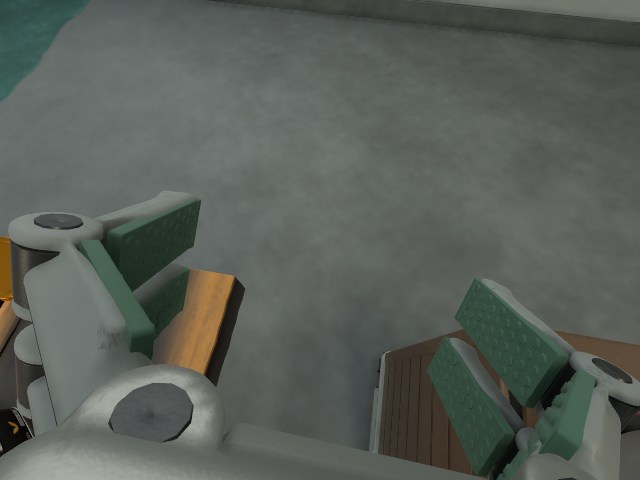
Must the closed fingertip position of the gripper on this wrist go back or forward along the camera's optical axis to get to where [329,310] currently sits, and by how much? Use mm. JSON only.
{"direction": "forward", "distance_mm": 1099}

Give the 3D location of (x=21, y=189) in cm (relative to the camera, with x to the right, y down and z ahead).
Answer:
(-144.4, -24.4, 146.2)

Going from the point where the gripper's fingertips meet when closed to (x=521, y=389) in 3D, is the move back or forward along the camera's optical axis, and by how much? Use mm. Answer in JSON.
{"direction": "back", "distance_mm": 39}

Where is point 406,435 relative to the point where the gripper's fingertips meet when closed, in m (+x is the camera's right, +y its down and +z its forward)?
(0.186, 0.403, 0.530)

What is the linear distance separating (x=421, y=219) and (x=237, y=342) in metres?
0.957

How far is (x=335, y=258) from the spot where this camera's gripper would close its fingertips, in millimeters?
1193

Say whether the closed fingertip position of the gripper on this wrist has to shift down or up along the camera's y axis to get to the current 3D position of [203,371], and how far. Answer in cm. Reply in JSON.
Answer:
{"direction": "down", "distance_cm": 16.9}

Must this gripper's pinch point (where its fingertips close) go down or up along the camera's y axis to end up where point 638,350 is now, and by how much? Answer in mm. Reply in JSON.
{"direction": "down", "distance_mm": 109}

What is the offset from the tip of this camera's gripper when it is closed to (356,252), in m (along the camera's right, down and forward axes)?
(0.158, 0.033, 1.201)

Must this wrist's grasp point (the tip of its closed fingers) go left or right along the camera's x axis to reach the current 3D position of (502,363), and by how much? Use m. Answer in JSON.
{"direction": "right", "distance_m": 0.057}

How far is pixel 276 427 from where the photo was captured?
1.062 metres

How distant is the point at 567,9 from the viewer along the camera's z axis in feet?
5.877

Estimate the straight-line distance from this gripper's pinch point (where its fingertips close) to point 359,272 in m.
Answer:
1.182

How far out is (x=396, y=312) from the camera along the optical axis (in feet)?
4.012

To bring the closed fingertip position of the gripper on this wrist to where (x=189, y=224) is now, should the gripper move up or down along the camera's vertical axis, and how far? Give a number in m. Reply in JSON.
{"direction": "up", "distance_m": 0.028}

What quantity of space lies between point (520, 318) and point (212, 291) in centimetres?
45.9

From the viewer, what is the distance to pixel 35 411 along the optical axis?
66 millimetres

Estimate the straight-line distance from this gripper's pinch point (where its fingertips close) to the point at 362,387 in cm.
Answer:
112.5

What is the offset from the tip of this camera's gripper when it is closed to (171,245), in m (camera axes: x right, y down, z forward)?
(-0.051, -0.020, -0.027)

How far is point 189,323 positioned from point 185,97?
1655 millimetres
